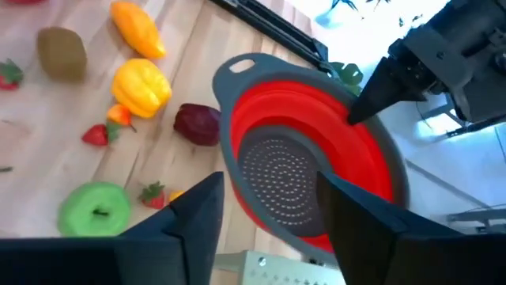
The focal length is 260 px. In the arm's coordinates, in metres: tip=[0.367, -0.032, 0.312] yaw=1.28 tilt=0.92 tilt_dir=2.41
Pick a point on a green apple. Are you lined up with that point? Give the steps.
Green apple: pixel (96, 209)
Going straight down, the gripper lands at: (149, 239)
Gap right in the picture ≈ -0.073 m
Gap up in the picture ≈ 0.024 m
Picture right, in the arm's axes = (cos(yaw), sin(yaw)) = (cos(1.28), sin(1.28)) = (0.287, 0.958)
Picture up, in the arm's axes = (-sin(yaw), cos(yaw)) = (-0.958, 0.287)
Move = gap right × picture right + gap up × picture up = -0.073 × (0.287, 0.958) + 0.024 × (-0.958, 0.287) = (-0.044, -0.063) m
Target = tip + move = (0.367, -0.032) + (-0.044, -0.063) = (0.323, -0.095) m
Distance to move = √((-0.044)² + (-0.063)²) = 0.077 m
Lined up (within 0.02 m)? 0.077 ≥ 0.02, so no
